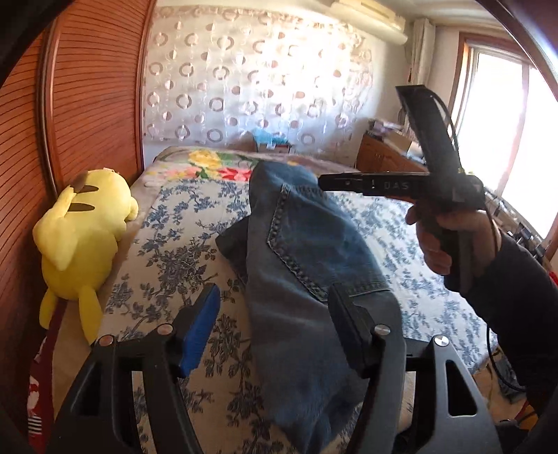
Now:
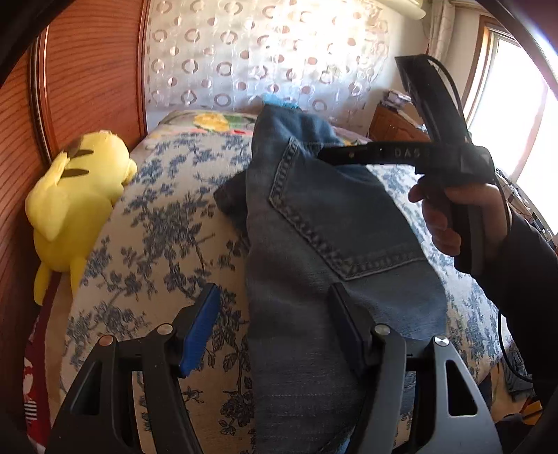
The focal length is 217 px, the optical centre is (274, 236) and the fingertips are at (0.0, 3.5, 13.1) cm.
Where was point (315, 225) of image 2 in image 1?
[301, 262]
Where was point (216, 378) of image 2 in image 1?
[223, 383]
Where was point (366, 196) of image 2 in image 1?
[342, 236]
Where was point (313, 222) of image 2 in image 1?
[299, 260]
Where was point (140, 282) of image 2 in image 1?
[159, 312]
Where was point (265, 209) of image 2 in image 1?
[264, 248]
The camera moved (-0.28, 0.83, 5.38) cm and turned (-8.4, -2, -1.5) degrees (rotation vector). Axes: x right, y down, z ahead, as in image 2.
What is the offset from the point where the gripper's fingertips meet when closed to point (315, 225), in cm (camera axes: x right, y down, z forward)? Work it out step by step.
Match in image 1: (301, 262)
Lens distortion: small
Corrected for the turn = (301, 262) rotated by (8.4, 2, 1.5) degrees = (308, 231)
Disparity in x = 308 - 315 = -7 px, too small to triangulate
Depth by eye ≈ 13.7 cm
Right of the camera = (x - centre x) · depth / focal length = (315 - 274) · 13.7 / 217 = 2.6 cm
Down from the camera = (y - centre y) · depth / focal length = (225 - 236) · 13.7 / 217 = -0.7 cm
Offset = (right, down, depth) - fingertips = (2.6, -0.7, 13.7) - (0.0, 3.5, 13.1) = (2.6, -4.2, 0.6) cm
Between the fingers? no
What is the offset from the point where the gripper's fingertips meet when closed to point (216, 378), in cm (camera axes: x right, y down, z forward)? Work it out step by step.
Match in image 1: (223, 383)
Lens distortion: too large to triangulate
Depth by eye ≈ 11.7 cm
Right of the camera ≈ -3.8 cm
Down from the camera ≈ 9.4 cm
Offset = (right, down, depth) - fingertips = (-3.8, 9.4, 11.7) - (0.0, 3.5, 13.1) = (-3.8, 5.9, -1.4) cm
Between the fingers? no
